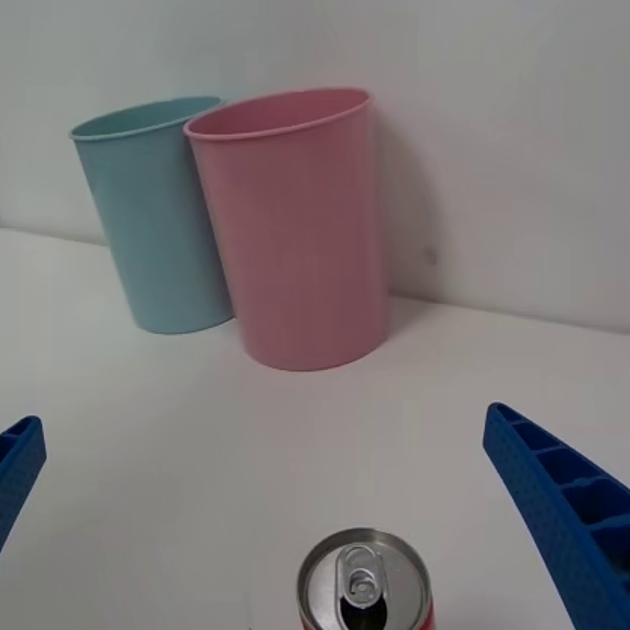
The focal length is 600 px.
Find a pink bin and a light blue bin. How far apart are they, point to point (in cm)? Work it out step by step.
Pink bin: at (293, 203), depth ≈ 46.6 cm
Light blue bin: at (142, 180), depth ≈ 55.9 cm
Offset in the image plane ≈ 14.0 cm
Depth offset = 55.9 - 46.6 = 9.3 cm
Total distance = √(offset in the image plane² + depth offset²) = √(14.0² + 9.3²) = 16.8 cm
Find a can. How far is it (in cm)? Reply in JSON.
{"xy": [366, 615], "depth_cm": 22.2}
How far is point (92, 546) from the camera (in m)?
0.398
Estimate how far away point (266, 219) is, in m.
0.477
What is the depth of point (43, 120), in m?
0.886
